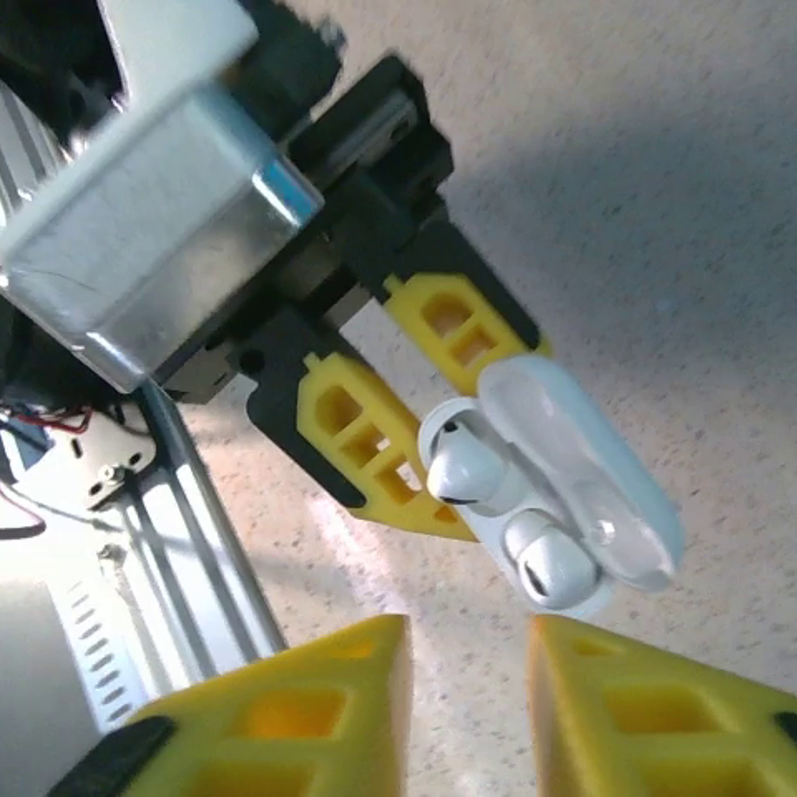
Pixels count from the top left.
The vertical direction in the image that takes the gripper toward the lid seen at (535, 405) is up.
The white earbud seen at (558, 572) is the target; the vertical direction the lid seen at (535, 405) needs to travel in the image is down.
The lid seen at (535, 405) is, relative to the gripper in this image, on the right.
